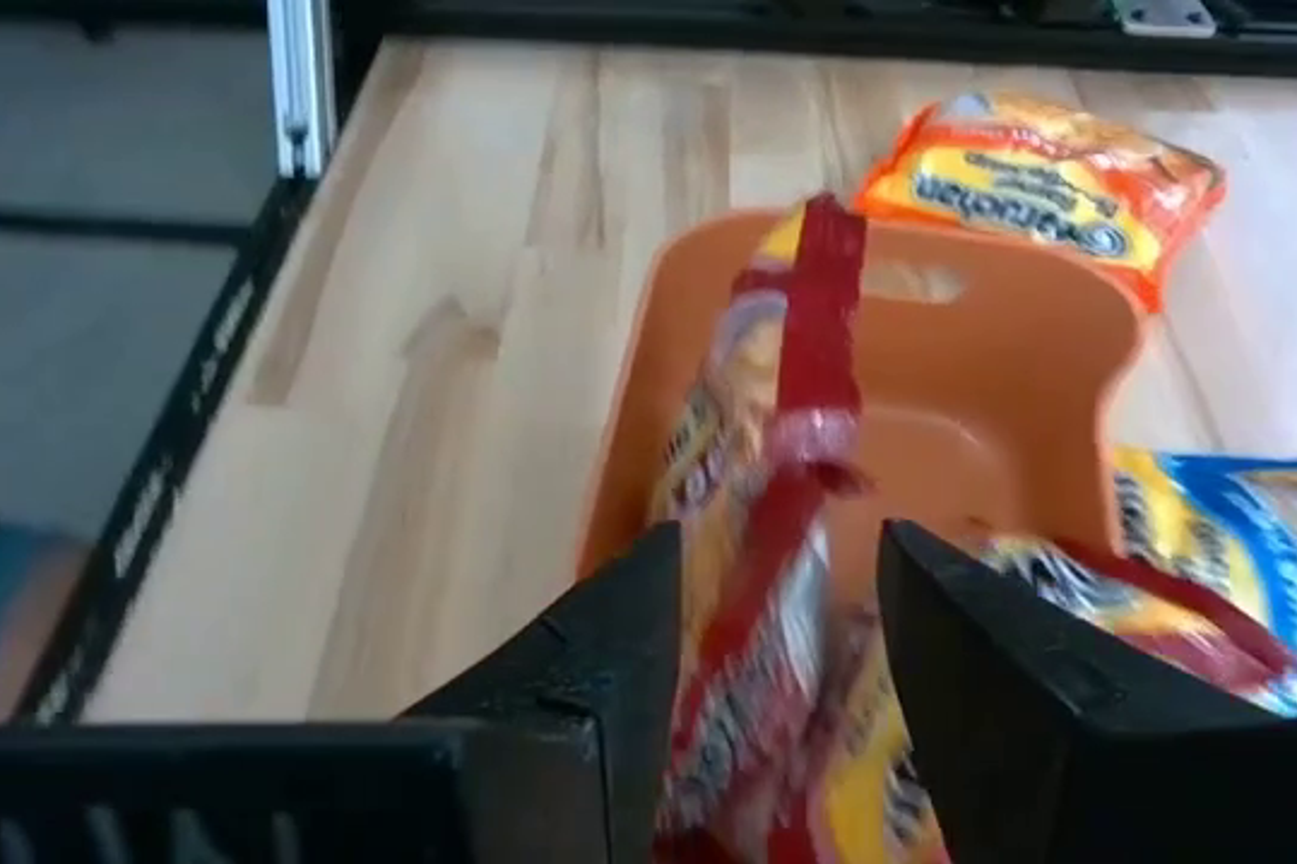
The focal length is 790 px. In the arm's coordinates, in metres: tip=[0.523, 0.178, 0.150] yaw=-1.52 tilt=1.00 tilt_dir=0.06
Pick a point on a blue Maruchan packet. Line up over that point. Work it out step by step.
Blue Maruchan packet: at (1283, 530)
Where the gripper would land: (780, 692)
Offset right in the picture: about 0.156 m
Offset up in the picture: about 0.064 m
Picture right, in the arm's axes = (cos(yaw), sin(yaw)) = (cos(-1.52), sin(-1.52)) = (0.051, -0.999)
Picture up, in the arm's axes = (-sin(yaw), cos(yaw)) = (0.999, 0.051)
Move = offset right * picture right + offset up * picture up = 0.156 * (0.051, -0.999) + 0.064 * (0.999, 0.051) = (0.072, -0.153) m
Target = tip + move = (0.523, 0.178) + (0.072, -0.153) = (0.595, 0.025) m
Length of the move = sqrt(0.072^2 + (-0.153)^2) = 0.169 m
Lined up already (within 0.02 m)? 0.169 >= 0.02, so no
